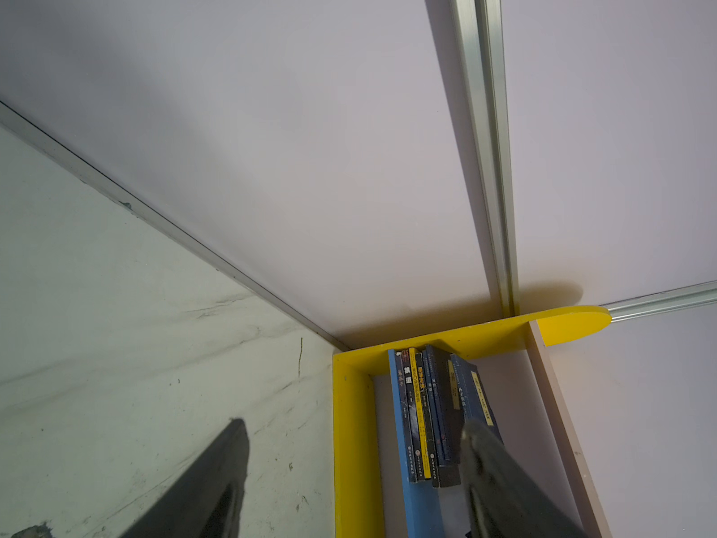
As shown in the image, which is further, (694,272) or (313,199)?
(694,272)

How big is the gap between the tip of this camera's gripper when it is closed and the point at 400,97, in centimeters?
28.3

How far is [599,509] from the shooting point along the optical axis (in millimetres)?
407

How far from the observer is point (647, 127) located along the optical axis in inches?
12.44

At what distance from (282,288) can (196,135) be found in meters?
0.302

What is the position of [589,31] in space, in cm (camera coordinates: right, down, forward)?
(18.8, -18.1, 24.4)

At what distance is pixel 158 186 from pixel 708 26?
550 millimetres

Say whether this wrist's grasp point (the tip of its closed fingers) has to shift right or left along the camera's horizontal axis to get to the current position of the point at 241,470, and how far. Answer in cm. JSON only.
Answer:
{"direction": "left", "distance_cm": 3.2}

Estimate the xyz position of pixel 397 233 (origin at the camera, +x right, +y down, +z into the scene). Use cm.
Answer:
(5.7, -5.0, 44.9)

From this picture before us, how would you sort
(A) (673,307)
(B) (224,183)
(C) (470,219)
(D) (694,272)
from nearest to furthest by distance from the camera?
(B) (224,183) → (C) (470,219) → (D) (694,272) → (A) (673,307)

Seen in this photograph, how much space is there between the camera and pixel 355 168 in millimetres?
353

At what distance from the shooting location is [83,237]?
290 millimetres

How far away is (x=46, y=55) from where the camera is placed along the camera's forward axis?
251 millimetres

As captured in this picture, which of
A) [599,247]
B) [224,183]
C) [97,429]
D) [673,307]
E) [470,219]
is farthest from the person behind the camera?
[673,307]

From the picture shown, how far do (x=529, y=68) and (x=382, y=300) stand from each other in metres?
0.427

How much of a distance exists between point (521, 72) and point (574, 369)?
62.6cm

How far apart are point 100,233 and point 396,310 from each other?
0.502m

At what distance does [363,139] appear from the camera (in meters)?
0.323

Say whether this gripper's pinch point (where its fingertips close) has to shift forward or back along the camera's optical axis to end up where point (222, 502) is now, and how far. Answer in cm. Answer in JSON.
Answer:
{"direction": "back", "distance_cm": 2.0}

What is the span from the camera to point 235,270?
0.490 metres

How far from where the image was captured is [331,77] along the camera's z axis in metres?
0.272

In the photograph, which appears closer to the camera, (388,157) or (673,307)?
(388,157)

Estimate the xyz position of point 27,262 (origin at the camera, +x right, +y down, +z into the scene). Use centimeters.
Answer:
(-27.3, -0.5, 24.9)

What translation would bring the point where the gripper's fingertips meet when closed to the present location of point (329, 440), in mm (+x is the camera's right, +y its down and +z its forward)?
(-56, 258, 493)

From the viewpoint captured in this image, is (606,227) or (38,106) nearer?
(38,106)

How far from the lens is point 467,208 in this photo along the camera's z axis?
41.1 centimetres

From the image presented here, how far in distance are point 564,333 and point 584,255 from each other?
0.608 ft
